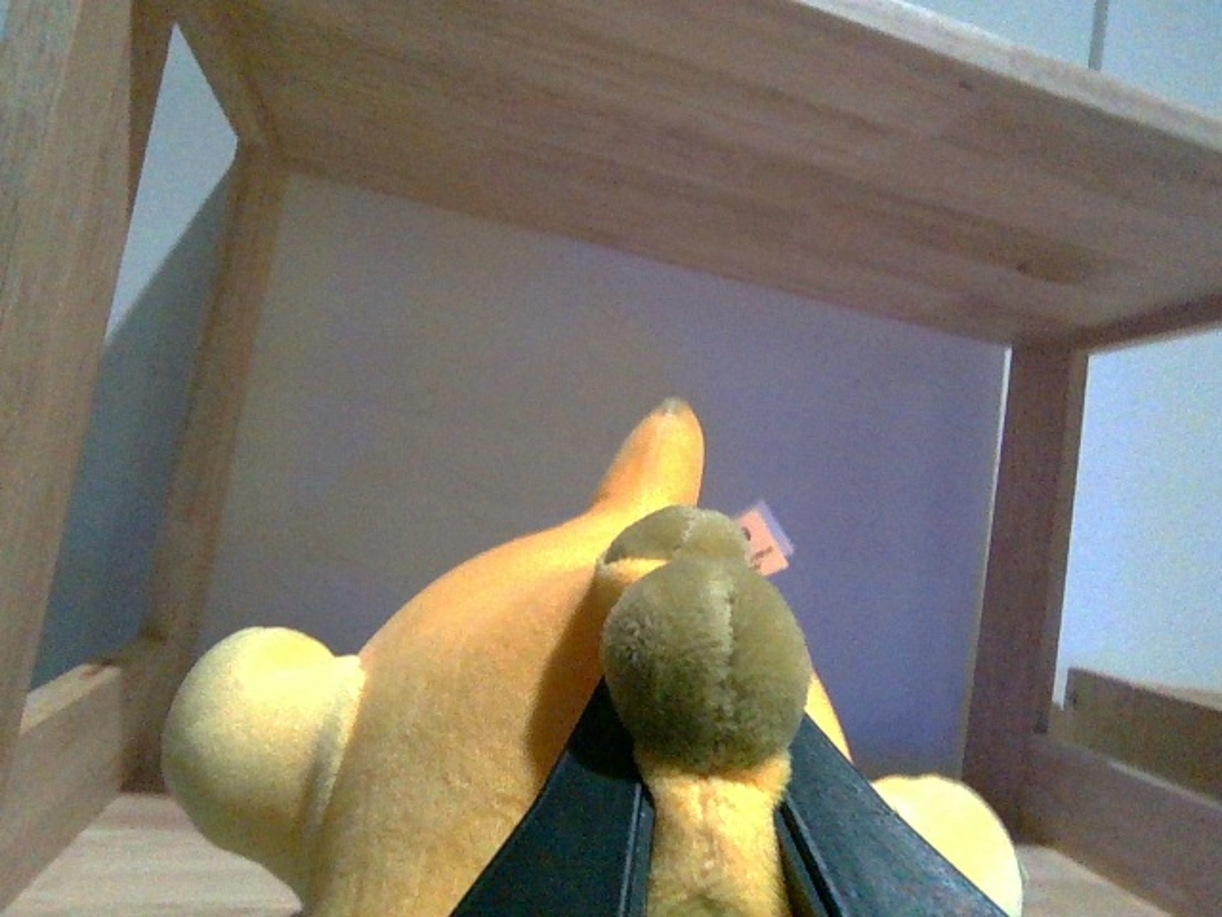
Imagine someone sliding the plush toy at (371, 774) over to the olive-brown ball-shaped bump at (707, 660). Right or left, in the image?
right
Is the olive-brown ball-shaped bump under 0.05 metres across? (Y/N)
Y
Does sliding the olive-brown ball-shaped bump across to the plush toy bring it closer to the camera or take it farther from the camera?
farther
